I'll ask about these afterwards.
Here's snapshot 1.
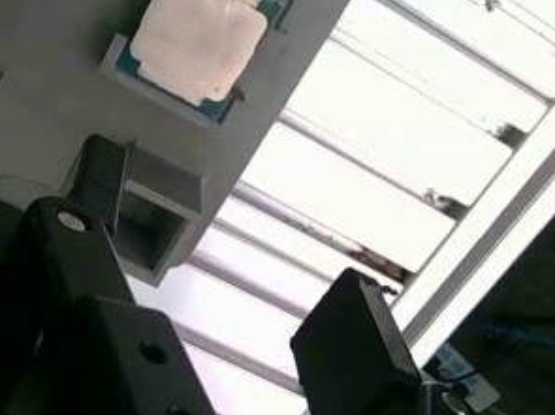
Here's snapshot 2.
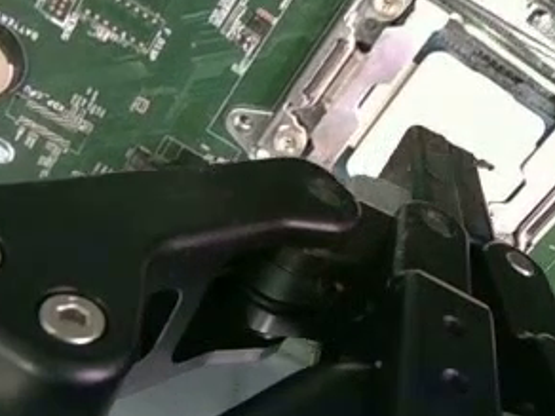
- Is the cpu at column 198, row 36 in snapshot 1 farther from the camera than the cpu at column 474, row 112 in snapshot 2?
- Yes
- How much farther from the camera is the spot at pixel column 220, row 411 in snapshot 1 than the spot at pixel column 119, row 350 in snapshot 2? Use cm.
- 31 centimeters
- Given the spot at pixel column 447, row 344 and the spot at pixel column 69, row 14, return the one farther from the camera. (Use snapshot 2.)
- The spot at pixel column 69, row 14
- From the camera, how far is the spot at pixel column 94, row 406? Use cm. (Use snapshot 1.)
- Approximately 8 centimeters
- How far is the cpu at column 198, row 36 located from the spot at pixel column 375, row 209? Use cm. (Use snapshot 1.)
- Approximately 12 centimeters
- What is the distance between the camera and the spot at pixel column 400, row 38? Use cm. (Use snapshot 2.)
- Approximately 19 centimeters
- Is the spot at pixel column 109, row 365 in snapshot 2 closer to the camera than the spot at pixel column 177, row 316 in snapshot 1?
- Yes
